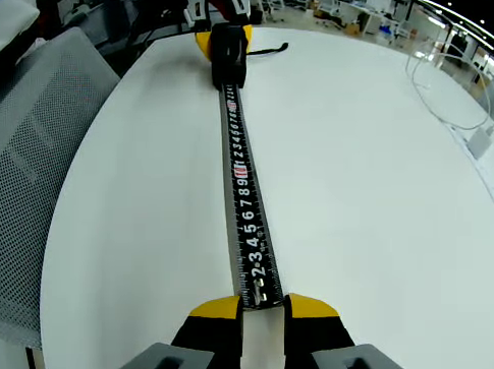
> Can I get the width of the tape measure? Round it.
1 inch
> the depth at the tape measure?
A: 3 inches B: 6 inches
B
